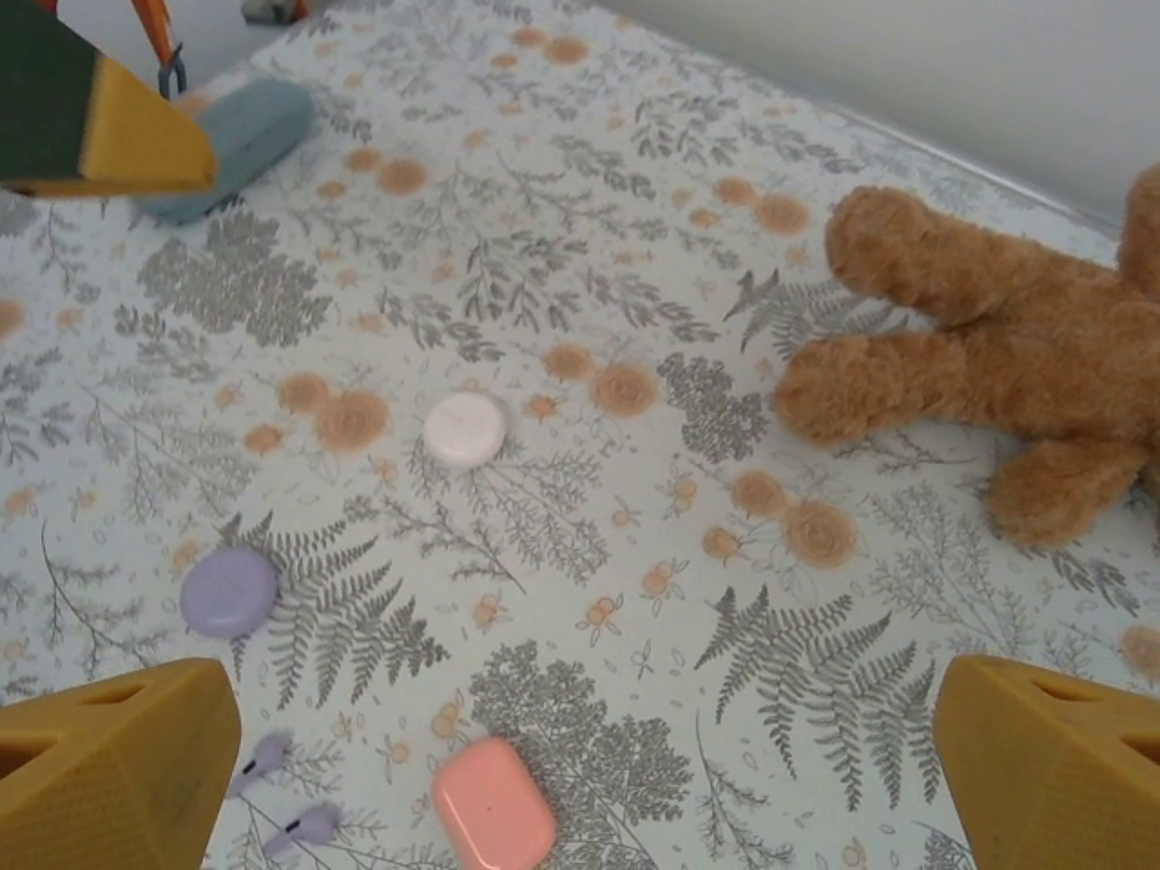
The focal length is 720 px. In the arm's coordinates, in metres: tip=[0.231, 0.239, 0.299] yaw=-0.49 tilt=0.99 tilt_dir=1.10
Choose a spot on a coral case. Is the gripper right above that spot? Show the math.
Coral case: pixel (493, 803)
Going straight down, the gripper lands at: (602, 804)
Error right in the picture ≈ -0.051 m
Error up in the picture ≈ -0.001 m
Picture right, in the arm's axes = (cos(yaw), sin(yaw)) = (cos(-0.49), sin(-0.49)) = (0.882, -0.471)
Picture up, in the arm's axes = (-sin(yaw), cos(yaw)) = (0.471, 0.882)
Move = error right × picture right + error up × picture up = -0.051 × (0.882, -0.471) + (-0.001) × (0.471, 0.882) = (-0.045, 0.023) m
Target = tip + move = (0.231, 0.239) + (-0.045, 0.023) = (0.186, 0.262) m
Length of the move = √((-0.045)² + 0.023²) = 0.051 m
Lined up (within 0.02 m)? 0.051 ≥ 0.02, so no
